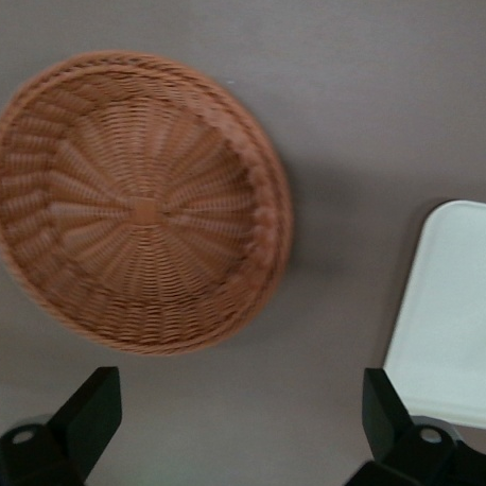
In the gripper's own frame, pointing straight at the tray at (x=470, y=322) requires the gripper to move down.
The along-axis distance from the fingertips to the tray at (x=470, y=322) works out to 28.1 cm.
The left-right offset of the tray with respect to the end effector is 23.1 cm to the right.
